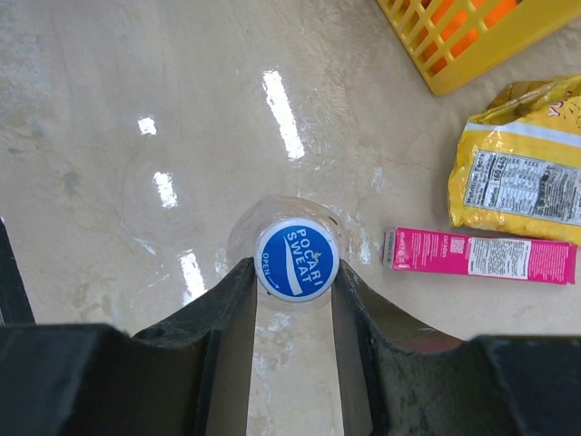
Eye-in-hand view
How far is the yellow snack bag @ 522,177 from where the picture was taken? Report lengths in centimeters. 30.8 centimeters
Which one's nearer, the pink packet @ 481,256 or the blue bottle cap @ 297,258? the blue bottle cap
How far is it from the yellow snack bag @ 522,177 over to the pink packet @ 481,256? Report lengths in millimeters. 78 millimeters
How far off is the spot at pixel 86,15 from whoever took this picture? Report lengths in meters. 0.336 meters
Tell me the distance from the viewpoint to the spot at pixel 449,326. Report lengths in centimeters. 33.7 centimeters
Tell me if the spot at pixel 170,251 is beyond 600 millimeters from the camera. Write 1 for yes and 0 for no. 0
